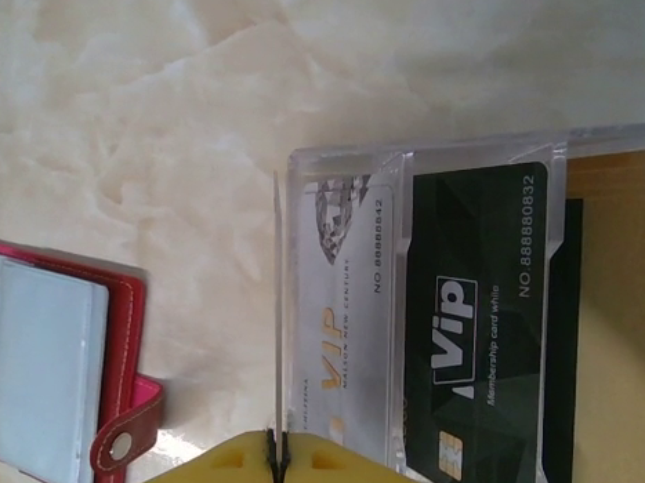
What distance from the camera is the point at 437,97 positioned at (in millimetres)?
182

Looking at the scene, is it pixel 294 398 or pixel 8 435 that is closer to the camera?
pixel 294 398

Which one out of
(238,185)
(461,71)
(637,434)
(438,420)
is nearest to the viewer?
(637,434)

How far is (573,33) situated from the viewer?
170mm

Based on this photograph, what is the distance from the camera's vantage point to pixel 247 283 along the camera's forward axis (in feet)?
0.672

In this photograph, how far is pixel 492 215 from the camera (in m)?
0.132

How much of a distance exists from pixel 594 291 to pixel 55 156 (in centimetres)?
21.4

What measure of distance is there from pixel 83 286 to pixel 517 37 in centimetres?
18.3

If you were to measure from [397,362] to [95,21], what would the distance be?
187 millimetres

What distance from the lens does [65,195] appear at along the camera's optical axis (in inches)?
9.08

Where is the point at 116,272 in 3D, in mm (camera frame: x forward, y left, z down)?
(223, 87, 13)

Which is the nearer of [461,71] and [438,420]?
[438,420]

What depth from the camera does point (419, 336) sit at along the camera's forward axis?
15.3cm

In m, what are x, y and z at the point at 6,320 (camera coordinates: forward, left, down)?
(0.232, 0.143, 0.036)

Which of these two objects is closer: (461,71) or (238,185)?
(461,71)

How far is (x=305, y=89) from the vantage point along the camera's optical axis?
196 millimetres

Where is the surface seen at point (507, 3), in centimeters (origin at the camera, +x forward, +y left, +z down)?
(17.5, -5.7, -7.4)

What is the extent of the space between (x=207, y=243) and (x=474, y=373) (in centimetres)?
11.4

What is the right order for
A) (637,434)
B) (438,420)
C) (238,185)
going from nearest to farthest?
(637,434) → (438,420) → (238,185)

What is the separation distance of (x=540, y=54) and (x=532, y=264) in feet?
0.267

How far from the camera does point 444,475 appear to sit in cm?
14.5

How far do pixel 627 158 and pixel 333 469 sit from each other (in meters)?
0.089

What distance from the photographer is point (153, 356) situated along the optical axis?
0.717ft
